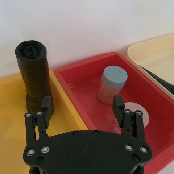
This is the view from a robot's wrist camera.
excess range of the spot at pixel x=164, y=130 relative to the garbage bag near x=33, y=78: 4.5 inches.
the spot at pixel x=1, y=29 depth (from camera): 8.1 inches.
estimated depth of the spot at pixel x=140, y=29: 15.4 inches.
